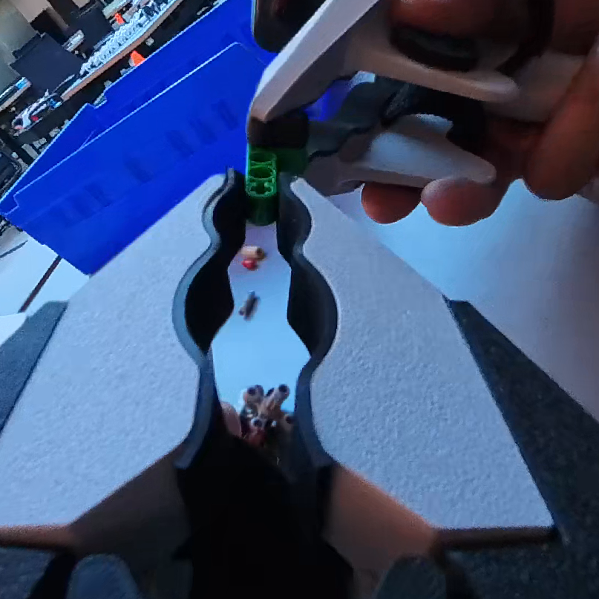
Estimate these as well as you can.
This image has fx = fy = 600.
> Which sits further from the lens, the spot at pixel (331, 564) or the spot at pixel (147, 130)?
spot at pixel (147, 130)
> Tell me the distance from the viewpoint to the blue bin at (154, 154). Use centimetres. A rough figure will do. Number only.
44
> What's the distance from my viewpoint to the spot at pixel (220, 415)? Use centimetres. A rough figure will do. Number only.
23
> quick q: the spot at pixel (453, 43) farther from cam than the spot at pixel (370, 287)? Return a boolean.
True
> So how far away from us is the spot at pixel (102, 344) in this picture? Use centimetres. A rough figure will do. Number only.
9
> At what distance from the camera does the spot at pixel (35, 80) appear? Use centimetres. A rough figure will do. Number only.
387
